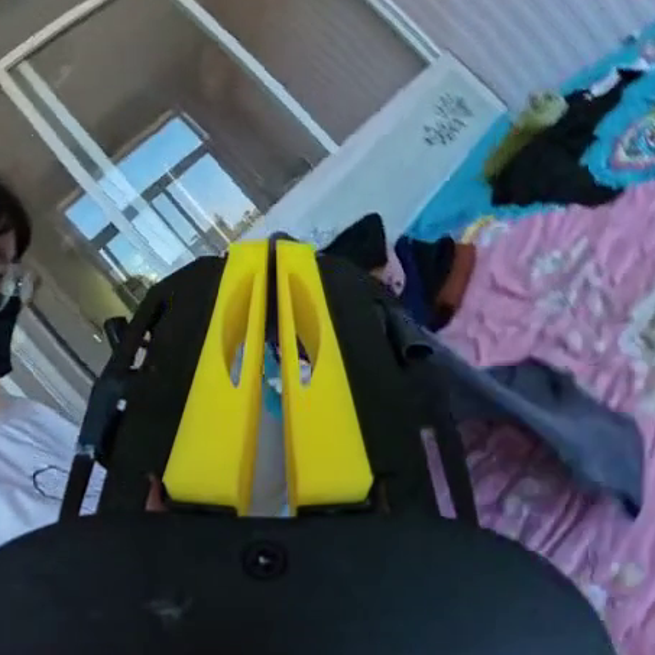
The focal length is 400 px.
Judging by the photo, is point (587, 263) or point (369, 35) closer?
point (587, 263)

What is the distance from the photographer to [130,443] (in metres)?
0.07

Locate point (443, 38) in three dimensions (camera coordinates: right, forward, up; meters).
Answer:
(0.772, 2.000, 1.683)

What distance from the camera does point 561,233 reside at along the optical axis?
0.97m

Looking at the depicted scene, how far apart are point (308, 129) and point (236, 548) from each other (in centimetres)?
210.1

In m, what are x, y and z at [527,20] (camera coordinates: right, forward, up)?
(1.127, 1.595, 1.503)

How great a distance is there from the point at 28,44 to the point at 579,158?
2524 mm

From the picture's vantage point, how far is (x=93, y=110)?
1.58 m

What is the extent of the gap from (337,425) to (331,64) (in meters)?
2.44

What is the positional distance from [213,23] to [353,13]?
3.021 ft

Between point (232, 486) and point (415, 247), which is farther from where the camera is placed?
point (415, 247)

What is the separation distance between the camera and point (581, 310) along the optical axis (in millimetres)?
760

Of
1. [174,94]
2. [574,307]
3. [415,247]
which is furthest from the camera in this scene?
[174,94]

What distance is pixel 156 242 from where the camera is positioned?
173.7cm

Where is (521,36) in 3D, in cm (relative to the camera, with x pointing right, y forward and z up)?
(112.2, 169.5, 147.2)

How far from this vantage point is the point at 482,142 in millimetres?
1950

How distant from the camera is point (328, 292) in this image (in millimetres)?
98

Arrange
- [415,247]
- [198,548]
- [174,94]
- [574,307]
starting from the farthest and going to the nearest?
1. [174,94]
2. [415,247]
3. [574,307]
4. [198,548]

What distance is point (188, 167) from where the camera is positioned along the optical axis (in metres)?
1.84

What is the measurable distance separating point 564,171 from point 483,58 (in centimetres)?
134.3

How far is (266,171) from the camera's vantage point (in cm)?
198.1

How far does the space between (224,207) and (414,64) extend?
1.49 m

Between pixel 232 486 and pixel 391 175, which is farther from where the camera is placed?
pixel 391 175
